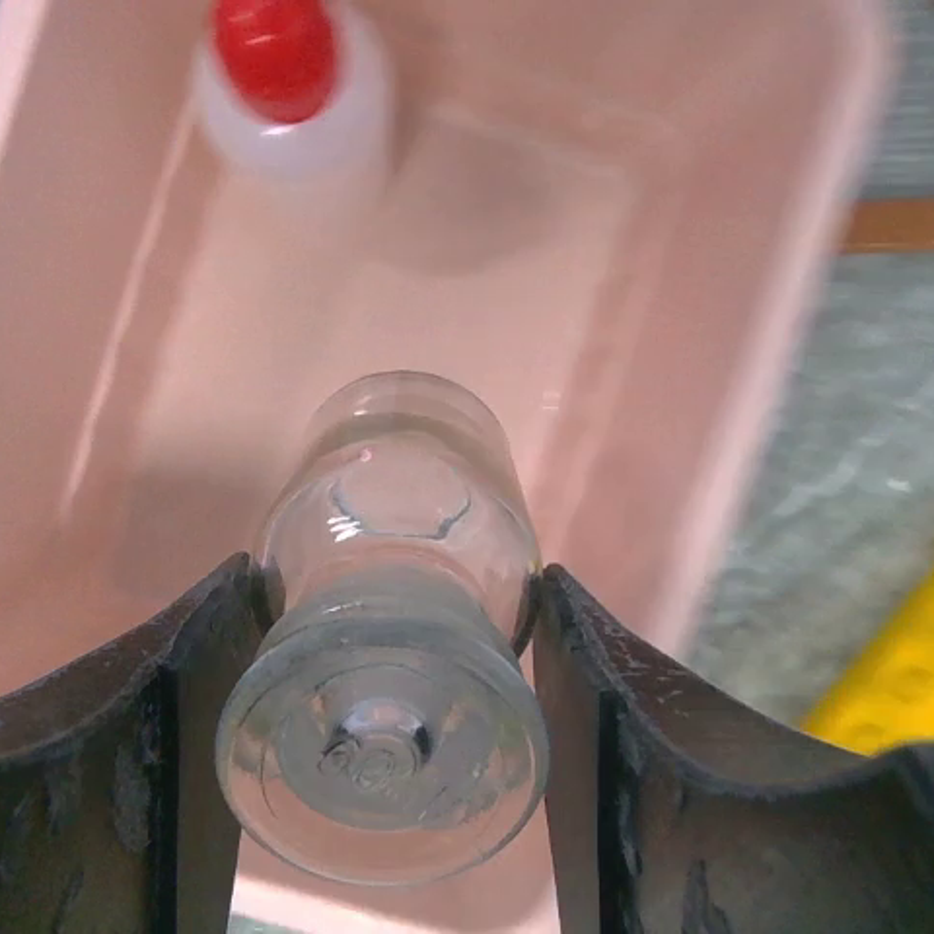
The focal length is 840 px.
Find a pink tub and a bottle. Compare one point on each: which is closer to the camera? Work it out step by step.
Pink tub: at (633, 135), depth ≈ 34.1 cm
Bottle: at (294, 96), depth ≈ 21.9 cm
Comparison: 21.9 < 34.1
Closer: bottle
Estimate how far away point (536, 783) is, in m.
0.105
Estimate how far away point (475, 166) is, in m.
0.349
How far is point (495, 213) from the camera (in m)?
0.352
